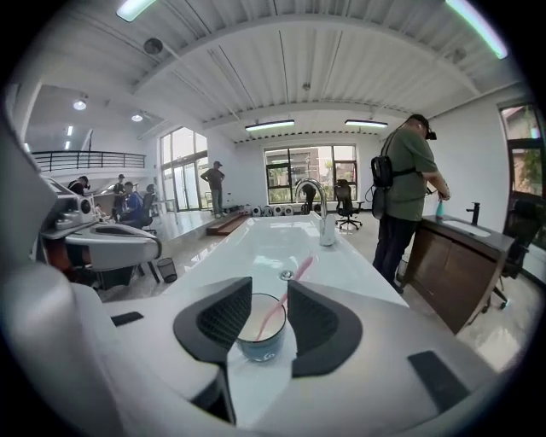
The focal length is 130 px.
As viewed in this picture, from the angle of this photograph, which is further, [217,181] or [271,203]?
[271,203]

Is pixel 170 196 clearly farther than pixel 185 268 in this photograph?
Yes

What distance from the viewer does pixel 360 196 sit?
4090 mm

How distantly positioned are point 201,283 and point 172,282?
160.8cm

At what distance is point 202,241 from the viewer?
259.3 centimetres

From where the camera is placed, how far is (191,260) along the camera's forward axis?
6.078ft

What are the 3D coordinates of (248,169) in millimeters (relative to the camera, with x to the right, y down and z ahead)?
(-788, -1726, 4494)

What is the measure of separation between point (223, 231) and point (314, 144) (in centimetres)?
403.1

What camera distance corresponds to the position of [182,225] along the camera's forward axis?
2.961m

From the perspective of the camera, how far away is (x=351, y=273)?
0.280 meters

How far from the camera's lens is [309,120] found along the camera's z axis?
2.980m

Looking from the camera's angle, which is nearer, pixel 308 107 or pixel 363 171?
pixel 308 107

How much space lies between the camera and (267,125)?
8.452 ft

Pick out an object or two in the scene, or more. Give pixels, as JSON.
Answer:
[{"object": "pink toothbrush", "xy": [282, 300]}, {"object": "small blue cup", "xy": [264, 339]}]

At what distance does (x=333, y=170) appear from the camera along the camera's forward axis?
4.220 metres

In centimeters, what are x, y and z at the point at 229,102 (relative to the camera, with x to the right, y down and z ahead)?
(-80.3, -227.0, 200.5)

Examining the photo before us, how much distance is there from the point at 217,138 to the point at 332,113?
10.549ft

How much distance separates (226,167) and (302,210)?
3.213 m
